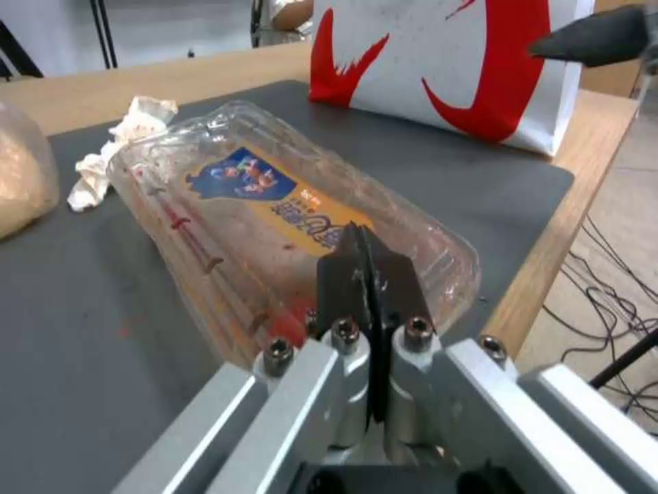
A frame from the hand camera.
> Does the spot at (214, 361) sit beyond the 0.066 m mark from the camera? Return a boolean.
True
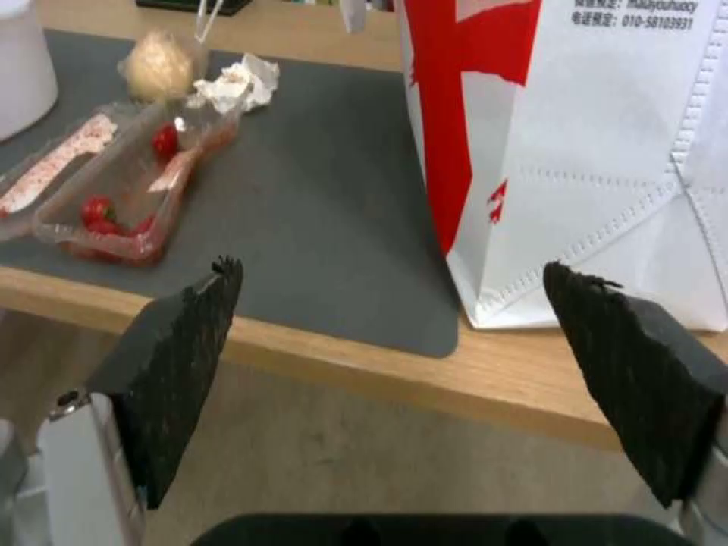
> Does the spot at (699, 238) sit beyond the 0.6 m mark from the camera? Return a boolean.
False
